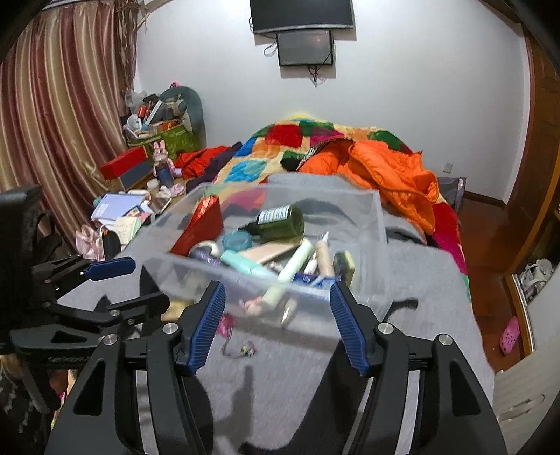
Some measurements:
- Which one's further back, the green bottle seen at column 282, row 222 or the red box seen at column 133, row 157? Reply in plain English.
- Seen from the camera, of the green bottle seen at column 282, row 222 and the red box seen at column 133, row 157 the further one is the red box.
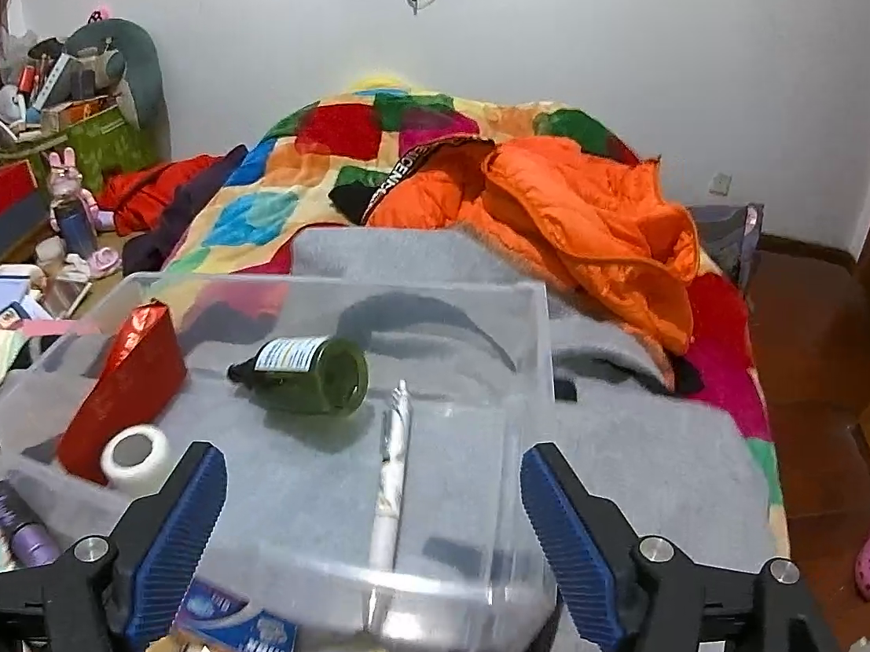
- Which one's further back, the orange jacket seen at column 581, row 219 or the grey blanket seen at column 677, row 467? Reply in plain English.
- Seen from the camera, of the orange jacket seen at column 581, row 219 and the grey blanket seen at column 677, row 467 the further one is the orange jacket.
